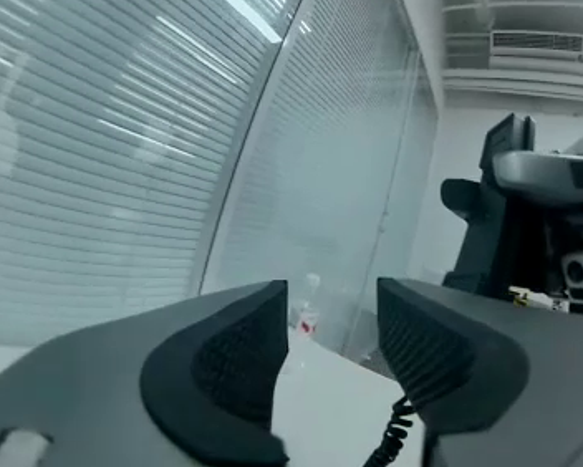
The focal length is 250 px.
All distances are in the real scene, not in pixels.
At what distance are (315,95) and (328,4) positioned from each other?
1.080 feet

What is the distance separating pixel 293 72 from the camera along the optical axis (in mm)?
594

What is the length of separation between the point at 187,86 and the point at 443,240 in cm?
246.5

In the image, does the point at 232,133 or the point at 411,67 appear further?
the point at 411,67

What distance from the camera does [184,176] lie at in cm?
50.1

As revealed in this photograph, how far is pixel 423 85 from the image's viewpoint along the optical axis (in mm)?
1514

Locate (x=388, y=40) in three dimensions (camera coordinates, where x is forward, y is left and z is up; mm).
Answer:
(936, -474, 952)

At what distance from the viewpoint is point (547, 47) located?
1.031 metres

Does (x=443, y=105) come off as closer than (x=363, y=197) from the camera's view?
No

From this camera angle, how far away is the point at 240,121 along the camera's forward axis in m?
0.550

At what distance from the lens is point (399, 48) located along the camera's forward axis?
105.0cm

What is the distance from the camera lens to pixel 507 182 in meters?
0.107

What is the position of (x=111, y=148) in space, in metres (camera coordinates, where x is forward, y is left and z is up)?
(0.378, 0.316, 0.127)

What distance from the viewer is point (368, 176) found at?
113.1cm

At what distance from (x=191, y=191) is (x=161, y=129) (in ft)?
0.468

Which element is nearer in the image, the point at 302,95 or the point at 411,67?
the point at 302,95

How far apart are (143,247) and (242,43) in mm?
492

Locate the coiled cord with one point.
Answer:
[361,466]
